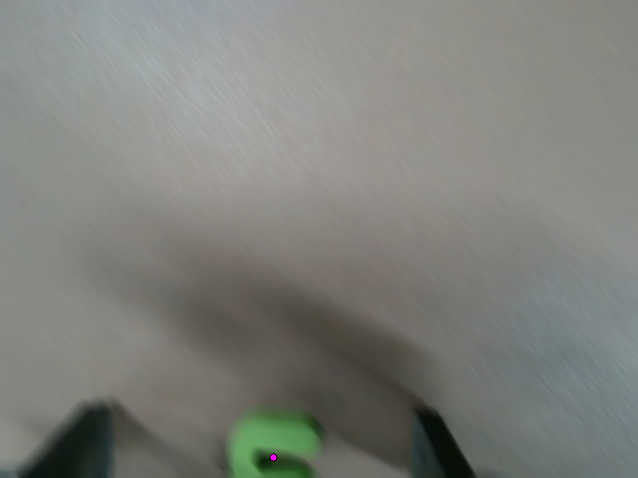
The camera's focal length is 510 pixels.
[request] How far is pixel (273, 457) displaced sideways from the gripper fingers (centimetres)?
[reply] right by 0.4cm
